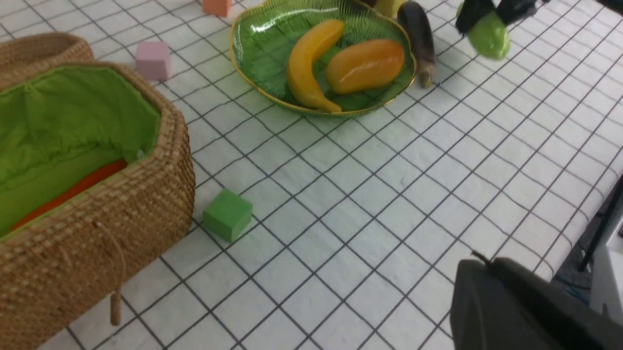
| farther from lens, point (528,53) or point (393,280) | Point (528,53). |
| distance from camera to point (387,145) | 57.8 centimeters. |
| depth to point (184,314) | 41.6 centimeters. |
